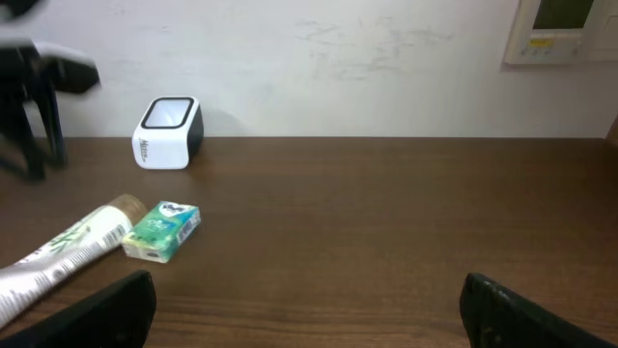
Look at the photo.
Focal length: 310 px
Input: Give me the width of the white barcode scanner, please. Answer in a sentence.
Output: Side to side, the width of the white barcode scanner is about 11.3 centimeters.
